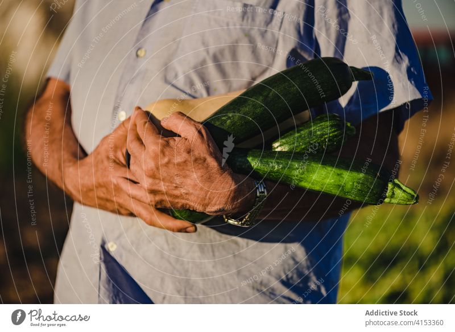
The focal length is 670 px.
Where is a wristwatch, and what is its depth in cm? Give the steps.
Location: (253, 210)
Opposite edges: (238, 225), (266, 187)
Size in pixels = √((266 - 238)² + (225 - 187)²) = 47 px
Physical size ≈ 5.8 cm
Depth = focal length × physical size / size in pixels = 670 × 5.8 / 47 = 82.7 cm
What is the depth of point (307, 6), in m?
0.898
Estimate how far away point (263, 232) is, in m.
0.906
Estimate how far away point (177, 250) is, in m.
0.907
